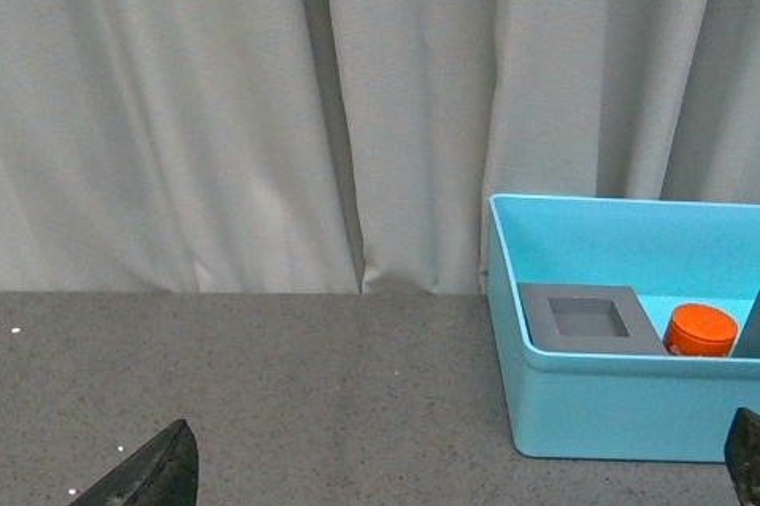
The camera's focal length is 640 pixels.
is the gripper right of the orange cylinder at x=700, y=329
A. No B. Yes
A.
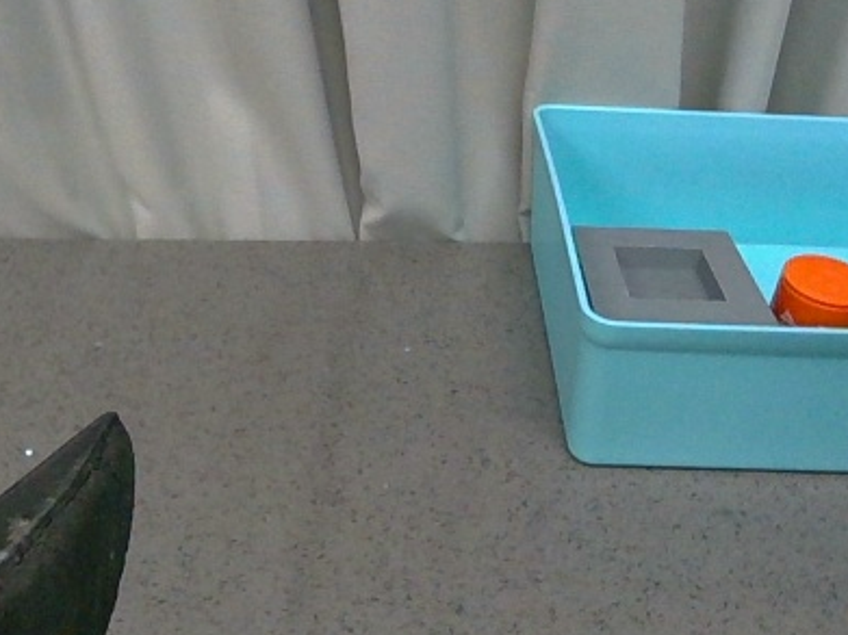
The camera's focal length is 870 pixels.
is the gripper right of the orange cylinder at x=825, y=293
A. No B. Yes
A.
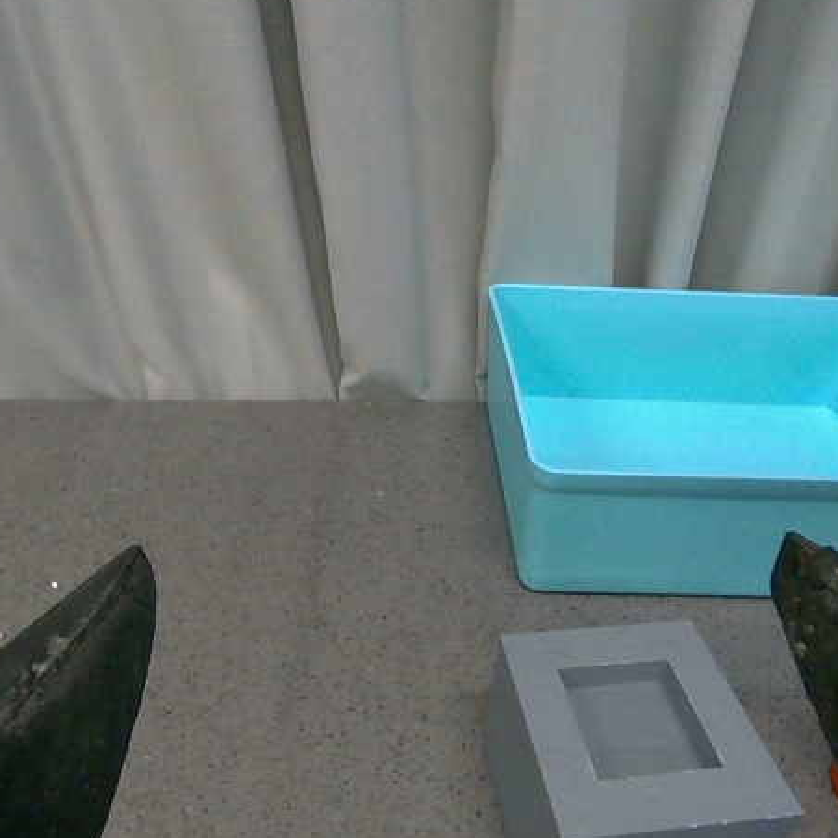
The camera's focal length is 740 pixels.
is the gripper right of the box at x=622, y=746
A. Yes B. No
B.
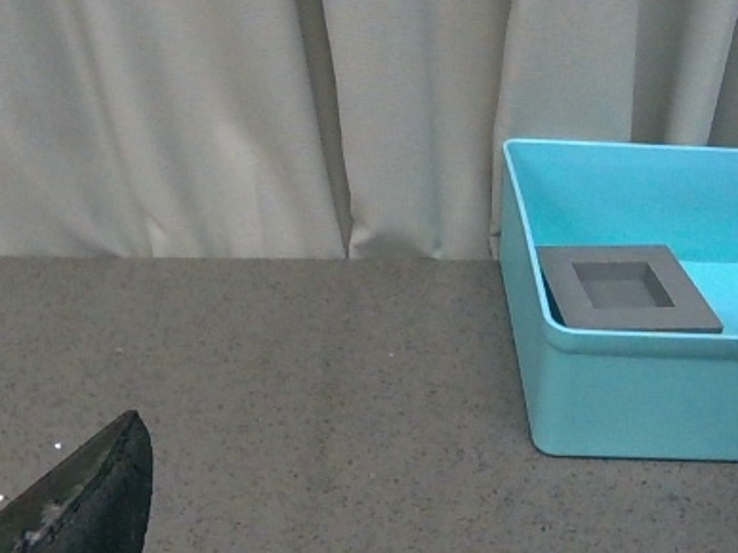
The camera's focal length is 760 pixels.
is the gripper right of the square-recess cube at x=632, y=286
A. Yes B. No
B.
